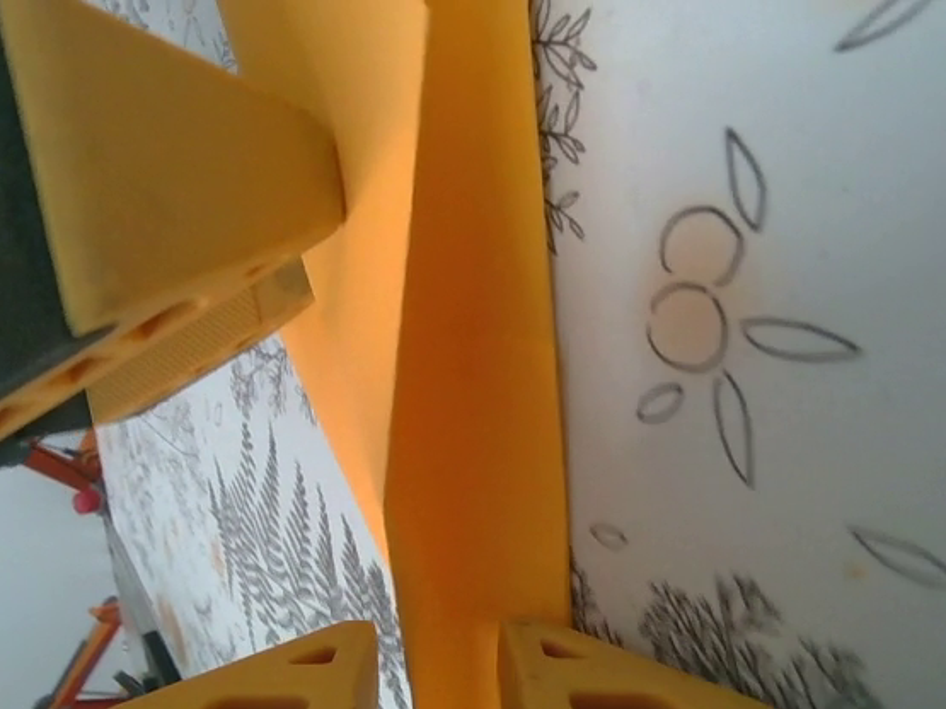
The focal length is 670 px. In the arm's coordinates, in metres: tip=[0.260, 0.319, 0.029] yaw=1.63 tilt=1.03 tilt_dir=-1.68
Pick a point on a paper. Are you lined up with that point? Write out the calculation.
Paper: pixel (476, 375)
Spot straight below the gripper: (467, 641)
Offset right in the image ≈ -0.004 m
Offset up in the image ≈ 0.038 m
Image right, in the arm's axes = (cos(yaw), sin(yaw)) = (cos(1.63), sin(1.63)) = (-0.059, 0.998)
Image up, in the arm's axes = (-sin(yaw), cos(yaw)) = (-0.998, -0.059)
Move = offset right × image right + offset up × image up = -0.004 × (-0.059, 0.998) + 0.038 × (-0.998, -0.059) = (-0.038, -0.006) m
Goal = tip + move = (0.260, 0.319) + (-0.038, -0.006) = (0.222, 0.313) m
Distance to move = √((-0.038)² + (-0.006)²) = 0.038 m
Lined up (within 0.02 m)? 0.038 ≥ 0.02, so no
